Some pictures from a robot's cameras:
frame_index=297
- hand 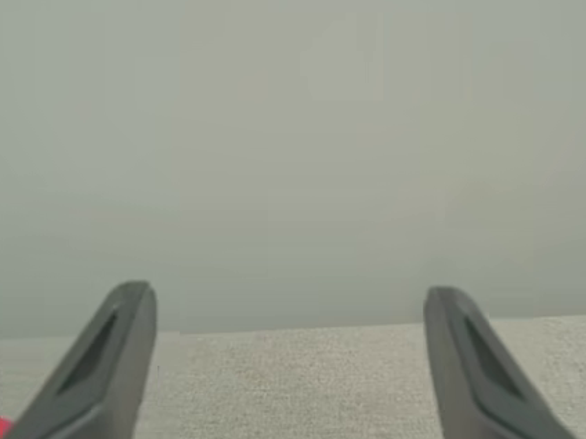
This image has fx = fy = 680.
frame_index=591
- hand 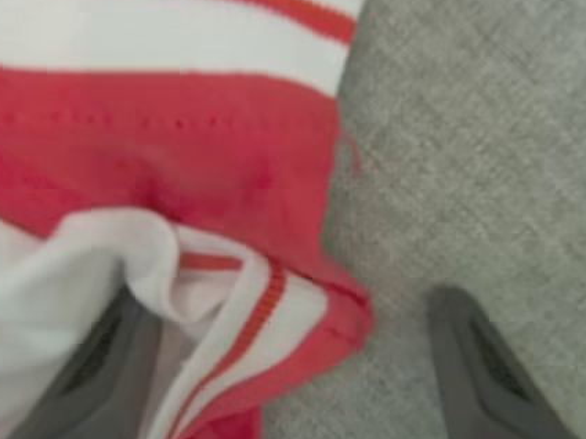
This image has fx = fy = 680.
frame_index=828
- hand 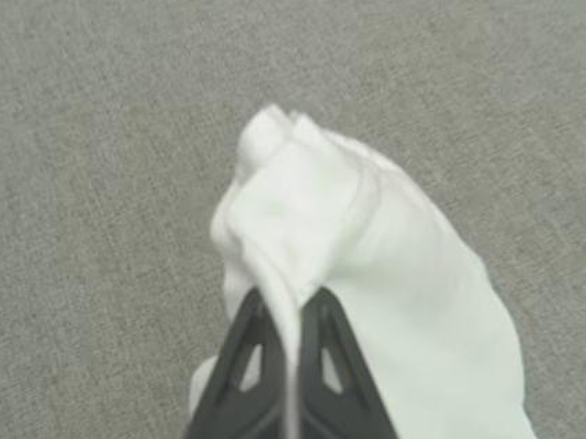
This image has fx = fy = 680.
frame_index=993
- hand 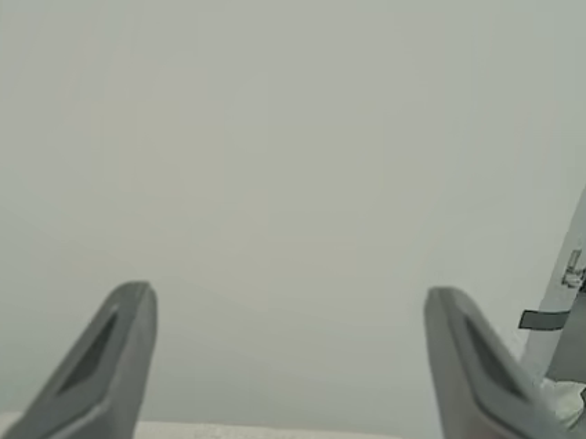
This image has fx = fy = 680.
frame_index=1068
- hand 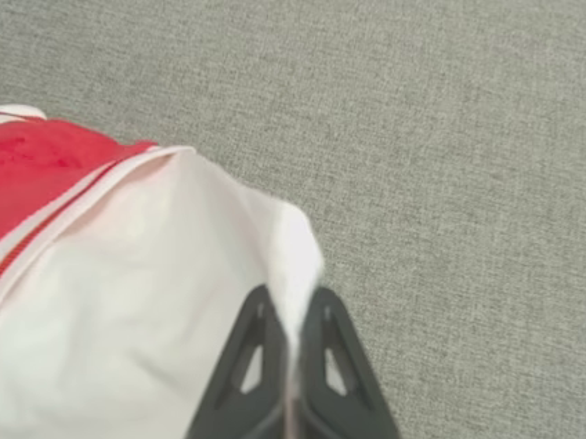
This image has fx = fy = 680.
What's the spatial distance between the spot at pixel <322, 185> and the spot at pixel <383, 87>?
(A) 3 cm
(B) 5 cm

B

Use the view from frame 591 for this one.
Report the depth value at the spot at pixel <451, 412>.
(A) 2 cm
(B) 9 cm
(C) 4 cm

B

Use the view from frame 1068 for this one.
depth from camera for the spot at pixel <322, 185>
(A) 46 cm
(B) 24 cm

B

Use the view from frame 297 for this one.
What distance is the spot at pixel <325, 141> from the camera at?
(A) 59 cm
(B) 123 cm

A

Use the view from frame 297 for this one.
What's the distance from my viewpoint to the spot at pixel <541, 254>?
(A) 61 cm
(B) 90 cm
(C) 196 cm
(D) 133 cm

A

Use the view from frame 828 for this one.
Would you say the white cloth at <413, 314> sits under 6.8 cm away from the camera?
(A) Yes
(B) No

B

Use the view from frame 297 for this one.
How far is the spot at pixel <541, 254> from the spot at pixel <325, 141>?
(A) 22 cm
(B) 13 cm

A

